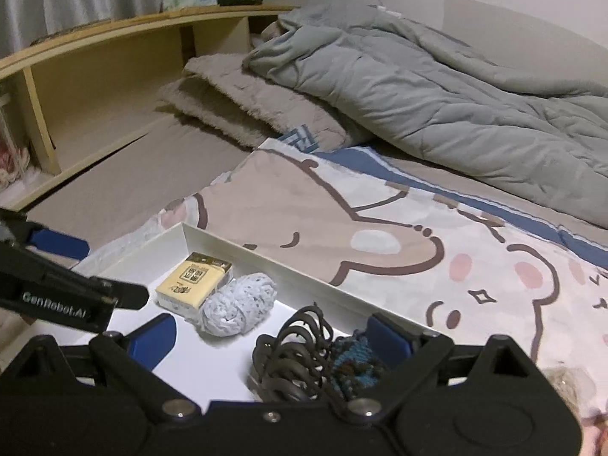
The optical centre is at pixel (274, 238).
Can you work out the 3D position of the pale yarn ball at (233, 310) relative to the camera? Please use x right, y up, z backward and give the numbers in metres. [-0.036, -0.064, -0.275]
